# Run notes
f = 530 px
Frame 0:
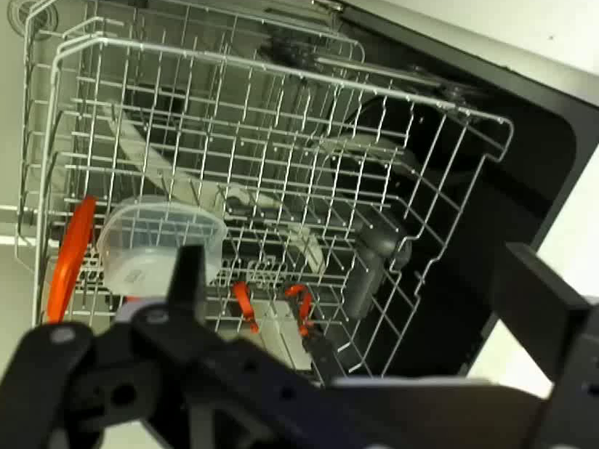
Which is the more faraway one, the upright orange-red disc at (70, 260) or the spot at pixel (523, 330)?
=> The upright orange-red disc at (70, 260)
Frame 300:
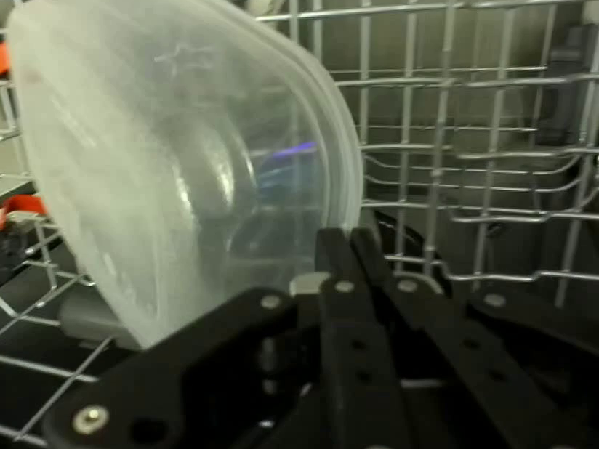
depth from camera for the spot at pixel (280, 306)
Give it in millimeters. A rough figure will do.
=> 119 mm
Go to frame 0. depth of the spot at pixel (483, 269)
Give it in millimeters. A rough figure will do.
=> 751 mm
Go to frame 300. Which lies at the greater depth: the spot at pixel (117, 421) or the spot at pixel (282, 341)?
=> The spot at pixel (282, 341)
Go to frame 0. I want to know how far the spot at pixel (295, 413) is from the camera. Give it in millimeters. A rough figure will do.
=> 81 mm
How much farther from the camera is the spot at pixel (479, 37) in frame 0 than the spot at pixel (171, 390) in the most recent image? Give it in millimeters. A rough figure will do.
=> 654 mm
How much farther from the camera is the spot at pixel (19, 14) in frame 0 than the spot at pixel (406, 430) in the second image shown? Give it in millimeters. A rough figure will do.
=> 926 mm
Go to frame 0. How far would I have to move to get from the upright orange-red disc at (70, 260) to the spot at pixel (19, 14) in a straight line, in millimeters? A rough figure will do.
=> 634 mm
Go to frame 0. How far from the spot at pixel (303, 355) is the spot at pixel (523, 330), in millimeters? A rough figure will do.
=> 803 mm
